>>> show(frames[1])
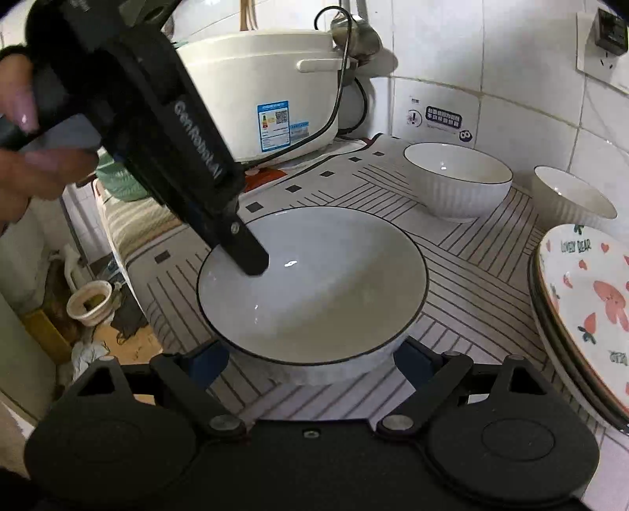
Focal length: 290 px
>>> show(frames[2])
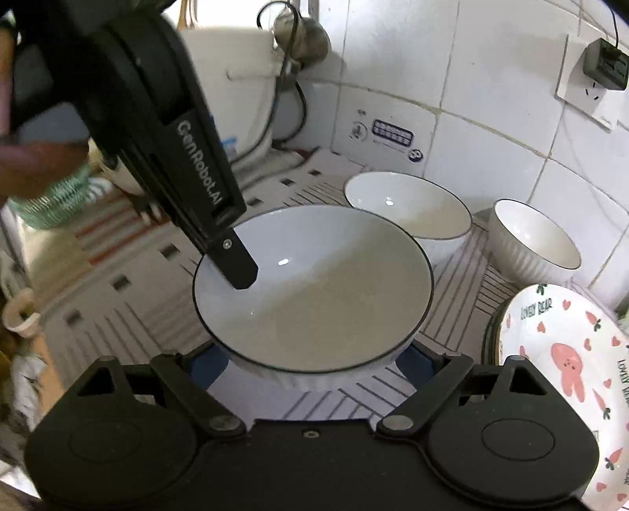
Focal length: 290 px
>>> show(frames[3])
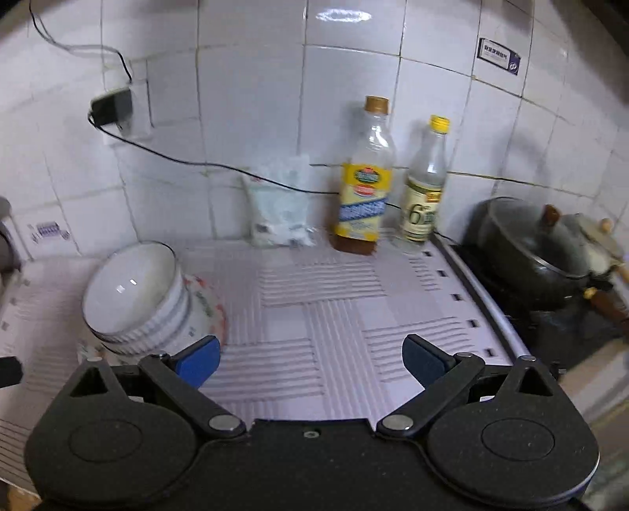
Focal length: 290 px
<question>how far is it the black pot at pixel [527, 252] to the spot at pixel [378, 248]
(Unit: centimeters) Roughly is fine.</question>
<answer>27 centimetres</answer>
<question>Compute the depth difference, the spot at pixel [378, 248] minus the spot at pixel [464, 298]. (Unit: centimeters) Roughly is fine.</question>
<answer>8 centimetres</answer>
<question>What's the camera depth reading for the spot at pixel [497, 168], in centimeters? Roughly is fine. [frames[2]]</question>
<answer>30 centimetres</answer>
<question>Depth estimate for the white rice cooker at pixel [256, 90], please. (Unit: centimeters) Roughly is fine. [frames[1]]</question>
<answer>32 centimetres</answer>
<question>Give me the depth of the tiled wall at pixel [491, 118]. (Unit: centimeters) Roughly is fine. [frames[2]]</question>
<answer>27 centimetres</answer>
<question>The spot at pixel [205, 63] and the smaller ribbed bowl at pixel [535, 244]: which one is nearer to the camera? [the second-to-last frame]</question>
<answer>the spot at pixel [205, 63]</answer>
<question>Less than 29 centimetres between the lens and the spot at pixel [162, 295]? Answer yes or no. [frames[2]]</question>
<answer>yes</answer>
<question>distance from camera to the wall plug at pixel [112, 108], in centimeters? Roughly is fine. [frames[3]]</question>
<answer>28 centimetres</answer>
